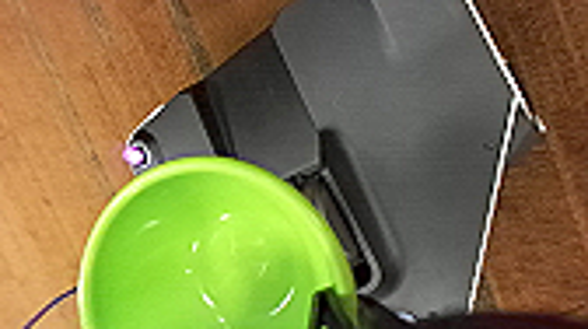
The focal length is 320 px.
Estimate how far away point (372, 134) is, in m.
0.41
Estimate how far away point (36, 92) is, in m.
1.16
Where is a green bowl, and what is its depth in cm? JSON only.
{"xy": [215, 250], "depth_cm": 16.7}
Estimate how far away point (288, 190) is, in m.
0.14
